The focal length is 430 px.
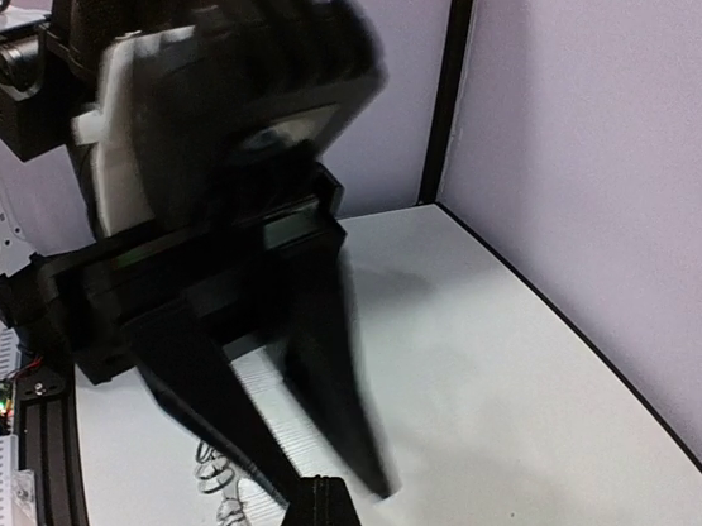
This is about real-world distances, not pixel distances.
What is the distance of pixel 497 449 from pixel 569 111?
1.630 ft

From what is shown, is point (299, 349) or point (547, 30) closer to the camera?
point (299, 349)

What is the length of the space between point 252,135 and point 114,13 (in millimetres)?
104

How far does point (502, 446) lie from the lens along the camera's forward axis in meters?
0.456

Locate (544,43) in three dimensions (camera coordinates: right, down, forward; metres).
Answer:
(0.315, -0.351, 0.591)

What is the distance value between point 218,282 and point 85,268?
3.6 cm

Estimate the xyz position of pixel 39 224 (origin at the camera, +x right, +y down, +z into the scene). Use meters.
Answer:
(-0.509, -0.067, 0.583)

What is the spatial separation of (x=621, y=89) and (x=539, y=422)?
0.462 meters

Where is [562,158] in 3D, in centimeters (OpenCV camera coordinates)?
(33.9, -16.7, 62.6)

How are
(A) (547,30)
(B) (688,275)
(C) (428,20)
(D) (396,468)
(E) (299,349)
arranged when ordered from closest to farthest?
(E) (299,349), (D) (396,468), (B) (688,275), (A) (547,30), (C) (428,20)

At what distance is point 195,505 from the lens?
36.4 centimetres

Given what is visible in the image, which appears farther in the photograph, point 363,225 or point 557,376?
point 363,225

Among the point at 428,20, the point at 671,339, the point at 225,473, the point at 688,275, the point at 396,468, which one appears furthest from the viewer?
the point at 428,20

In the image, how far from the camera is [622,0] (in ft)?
1.450

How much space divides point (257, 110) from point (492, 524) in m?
0.464

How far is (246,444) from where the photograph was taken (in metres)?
0.105

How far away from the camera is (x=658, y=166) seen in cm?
47.3

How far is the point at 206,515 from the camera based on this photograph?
0.358 meters

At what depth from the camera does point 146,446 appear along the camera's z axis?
0.404 meters

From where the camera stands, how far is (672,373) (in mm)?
493

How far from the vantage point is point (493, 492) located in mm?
408

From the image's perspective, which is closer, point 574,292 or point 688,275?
point 688,275

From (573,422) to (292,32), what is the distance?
22.80 inches
